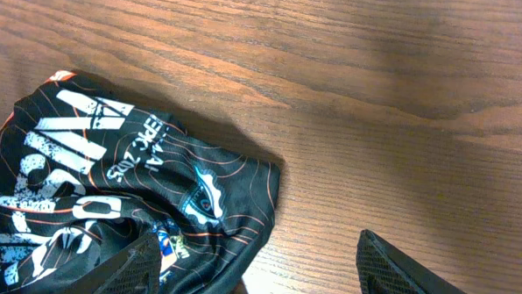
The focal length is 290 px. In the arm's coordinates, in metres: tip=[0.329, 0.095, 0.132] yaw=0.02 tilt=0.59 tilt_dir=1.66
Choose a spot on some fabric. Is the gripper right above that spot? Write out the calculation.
Fabric: pixel (98, 177)
Spot straight below the gripper: (264, 223)
Gap right in the picture ≈ -0.123 m
Gap up in the picture ≈ 0.032 m
Picture right, in the arm's axes = (cos(yaw), sin(yaw)) = (cos(0.02), sin(0.02)) = (1.000, 0.020)
Picture up, in the arm's axes = (-sin(yaw), cos(yaw)) = (-0.020, 1.000)
Move = gap right · picture right + gap up · picture up = -0.123 · (1.000, 0.020) + 0.032 · (-0.020, 1.000) = (-0.124, 0.030) m
Target = tip + move = (0.329, 0.095) + (-0.124, 0.030) = (0.205, 0.125) m
Distance to move = √((-0.124)² + 0.030²) = 0.128 m
Lined up (within 0.02 m)? 0.128 ≥ 0.02, so no
